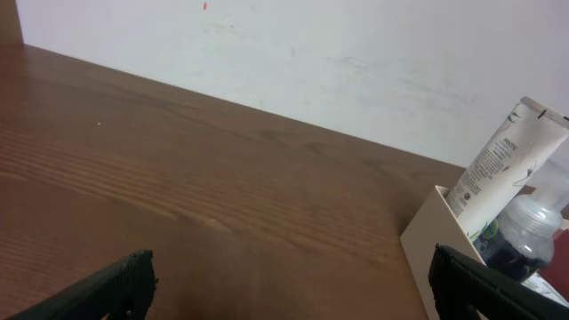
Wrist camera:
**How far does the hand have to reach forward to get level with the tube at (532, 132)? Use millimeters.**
roughly 183 mm

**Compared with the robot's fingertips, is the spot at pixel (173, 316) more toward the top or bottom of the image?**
bottom

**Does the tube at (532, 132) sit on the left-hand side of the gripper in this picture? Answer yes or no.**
no

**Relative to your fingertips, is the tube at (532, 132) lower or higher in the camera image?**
higher

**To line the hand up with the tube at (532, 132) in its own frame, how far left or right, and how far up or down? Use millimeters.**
right by 232 mm, down by 23 mm

